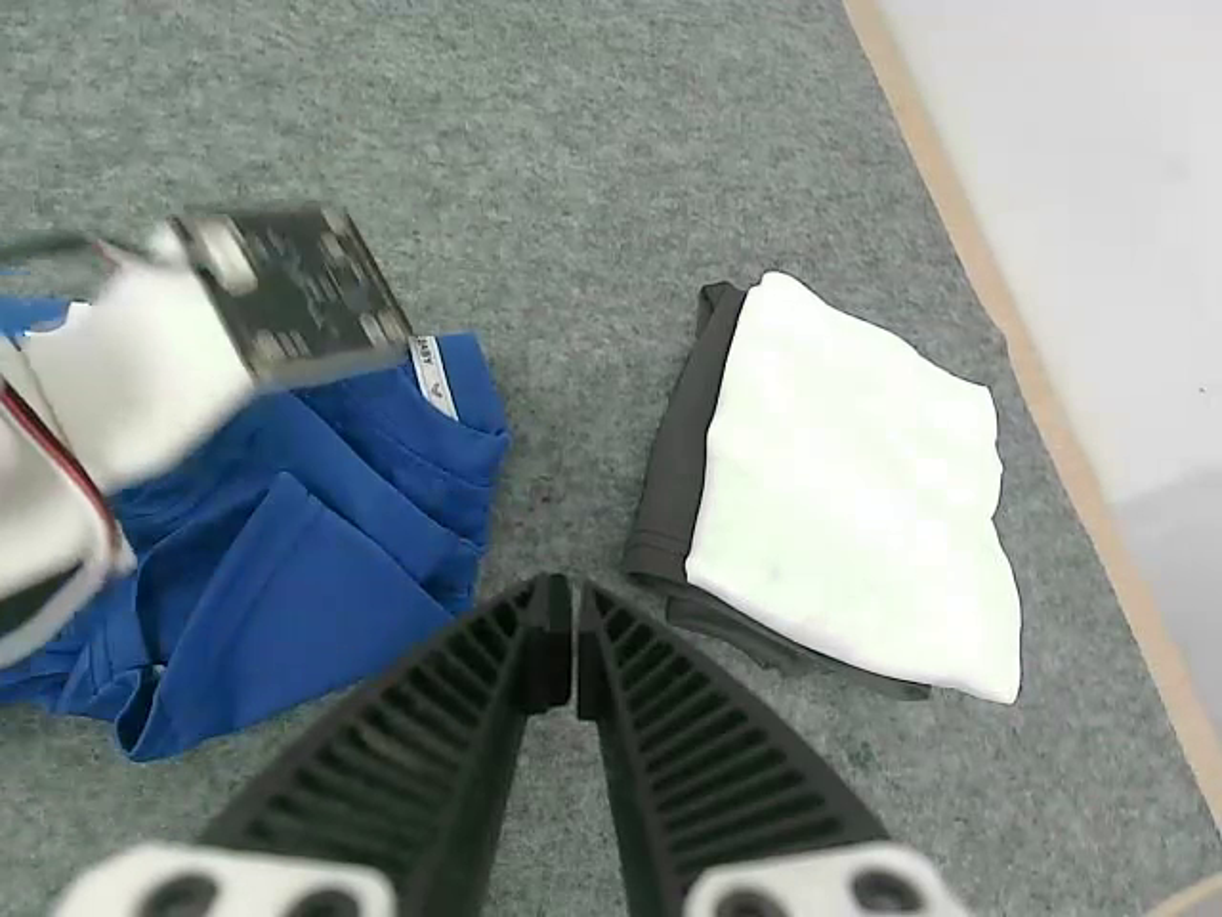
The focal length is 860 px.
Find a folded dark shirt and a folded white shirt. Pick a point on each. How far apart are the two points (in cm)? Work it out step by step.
Folded dark shirt: pixel (671, 459), depth ≈ 37.4 cm
Folded white shirt: pixel (850, 486), depth ≈ 37.7 cm
Offset in the image plane ≈ 8.0 cm
Depth offset = 37.7 - 37.4 = 0.3 cm
Straight-line distance = sqrt(offset in the image plane^2 + depth offset^2) = sqrt(8.0^2 + 0.3^2) = 8.0 cm
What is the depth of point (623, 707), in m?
0.103
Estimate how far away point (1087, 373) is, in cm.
51.1
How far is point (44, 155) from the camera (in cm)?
34.0
